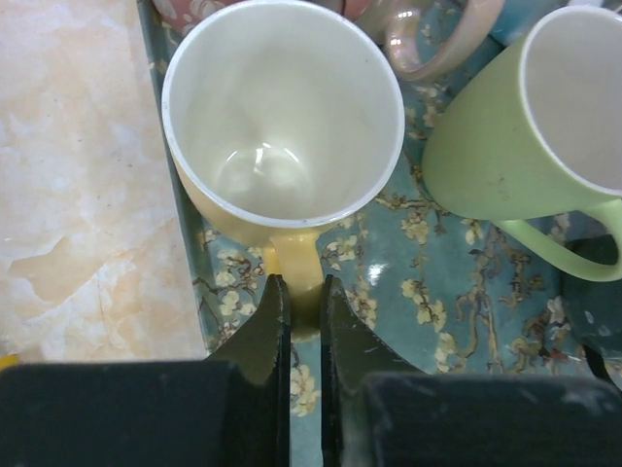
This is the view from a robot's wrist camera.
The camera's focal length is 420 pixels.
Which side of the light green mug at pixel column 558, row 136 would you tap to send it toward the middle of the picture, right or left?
right
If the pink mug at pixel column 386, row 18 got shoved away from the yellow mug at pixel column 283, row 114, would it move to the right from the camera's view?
yes
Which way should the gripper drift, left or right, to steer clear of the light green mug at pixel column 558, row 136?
left
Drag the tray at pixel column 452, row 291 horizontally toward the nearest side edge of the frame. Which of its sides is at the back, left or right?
left
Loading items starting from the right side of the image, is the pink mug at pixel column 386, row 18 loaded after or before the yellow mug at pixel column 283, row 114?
before
